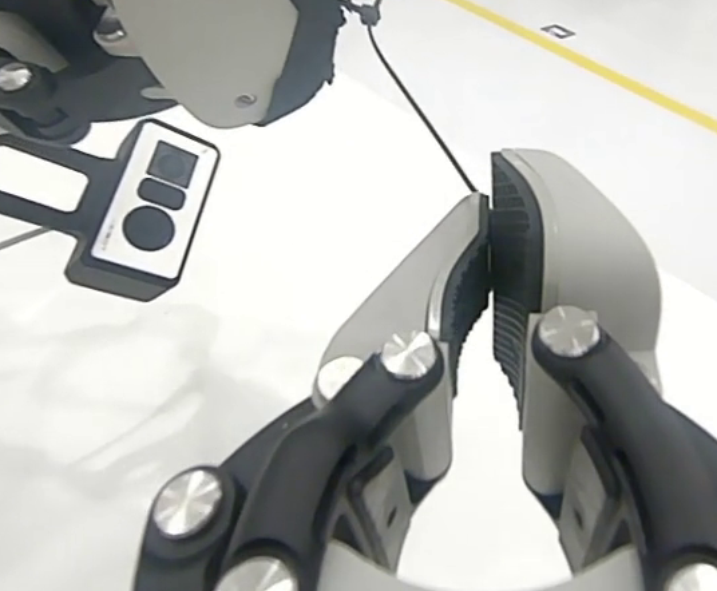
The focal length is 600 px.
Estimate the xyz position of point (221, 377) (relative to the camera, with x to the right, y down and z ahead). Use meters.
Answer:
(-0.066, 0.038, 0.343)

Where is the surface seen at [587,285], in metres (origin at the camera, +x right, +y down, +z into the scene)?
(0.039, -0.002, 0.095)

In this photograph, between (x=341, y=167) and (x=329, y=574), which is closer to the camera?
(x=329, y=574)

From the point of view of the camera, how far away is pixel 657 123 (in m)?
1.86

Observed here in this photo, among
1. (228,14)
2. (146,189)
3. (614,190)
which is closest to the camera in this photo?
(228,14)

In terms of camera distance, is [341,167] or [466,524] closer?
[466,524]

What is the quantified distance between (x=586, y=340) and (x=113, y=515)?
26.1 cm

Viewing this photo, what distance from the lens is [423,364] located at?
86mm

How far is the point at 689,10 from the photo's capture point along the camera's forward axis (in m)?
2.62

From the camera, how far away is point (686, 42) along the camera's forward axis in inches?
92.14

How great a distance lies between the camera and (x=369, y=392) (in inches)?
3.29

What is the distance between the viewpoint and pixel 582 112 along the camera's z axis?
1889 millimetres

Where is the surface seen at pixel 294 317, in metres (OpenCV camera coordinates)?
(-0.033, 0.009, 0.372)

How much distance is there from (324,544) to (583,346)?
42 millimetres

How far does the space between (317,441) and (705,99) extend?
2.46m

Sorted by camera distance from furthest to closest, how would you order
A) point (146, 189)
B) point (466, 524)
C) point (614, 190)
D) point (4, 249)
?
point (614, 190) > point (4, 249) > point (466, 524) > point (146, 189)

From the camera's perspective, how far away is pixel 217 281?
1.281 feet

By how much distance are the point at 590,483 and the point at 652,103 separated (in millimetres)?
2278

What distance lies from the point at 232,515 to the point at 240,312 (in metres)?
0.30

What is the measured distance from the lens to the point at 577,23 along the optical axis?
2.43 m

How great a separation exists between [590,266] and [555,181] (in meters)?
0.02

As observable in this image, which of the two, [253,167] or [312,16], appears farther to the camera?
[253,167]

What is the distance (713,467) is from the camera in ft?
0.23
